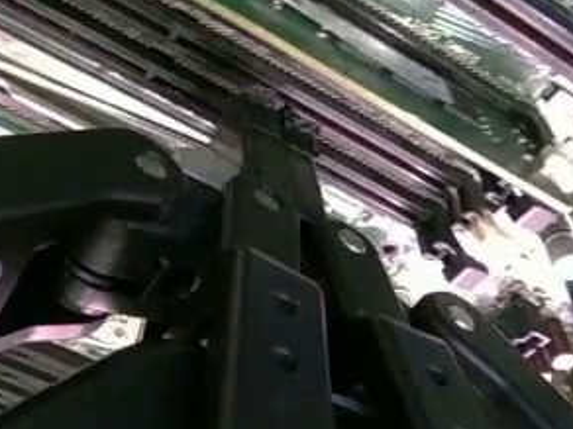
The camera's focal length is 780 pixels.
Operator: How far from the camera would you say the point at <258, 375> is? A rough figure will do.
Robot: Approximately 8cm.
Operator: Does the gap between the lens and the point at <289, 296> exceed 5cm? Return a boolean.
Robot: True
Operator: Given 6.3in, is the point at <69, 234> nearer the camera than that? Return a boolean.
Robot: True
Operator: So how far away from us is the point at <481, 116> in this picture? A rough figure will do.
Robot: Approximately 16cm.
